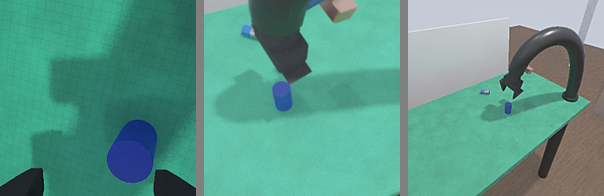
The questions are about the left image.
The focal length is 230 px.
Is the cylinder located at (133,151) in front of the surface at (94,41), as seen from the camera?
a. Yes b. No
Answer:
a.
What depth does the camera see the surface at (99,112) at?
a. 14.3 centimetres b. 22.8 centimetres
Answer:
b.
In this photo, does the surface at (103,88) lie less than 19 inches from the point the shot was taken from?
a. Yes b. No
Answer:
a.
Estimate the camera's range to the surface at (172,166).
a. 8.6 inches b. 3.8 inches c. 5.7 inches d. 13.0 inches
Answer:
a.
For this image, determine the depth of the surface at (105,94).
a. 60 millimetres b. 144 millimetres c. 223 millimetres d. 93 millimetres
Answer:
c.
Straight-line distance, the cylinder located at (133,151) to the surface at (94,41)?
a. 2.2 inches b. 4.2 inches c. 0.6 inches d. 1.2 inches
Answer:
b.
